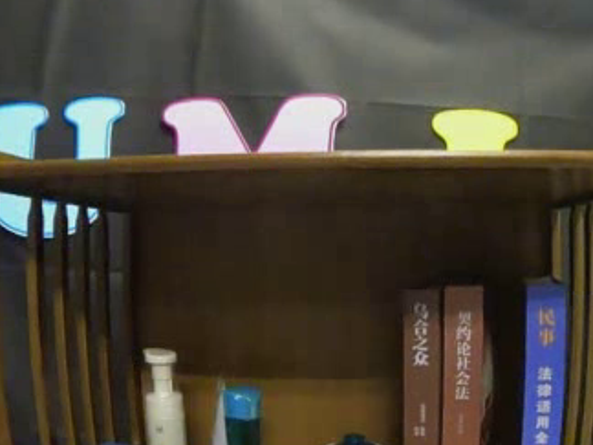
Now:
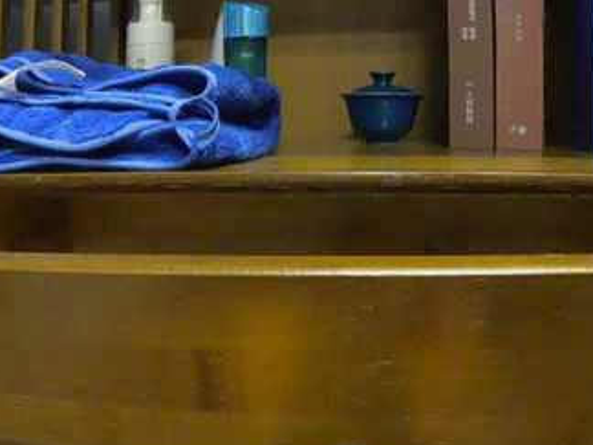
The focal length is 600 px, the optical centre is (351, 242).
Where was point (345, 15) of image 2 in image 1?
[325, 362]
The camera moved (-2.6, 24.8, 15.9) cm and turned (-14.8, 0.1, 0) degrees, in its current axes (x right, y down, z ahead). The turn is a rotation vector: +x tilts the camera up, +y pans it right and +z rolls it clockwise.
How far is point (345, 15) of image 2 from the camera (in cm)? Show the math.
In image 1: (325, 362)
Lens distortion: too large to triangulate
Estimated depth ≈ 58.9 cm
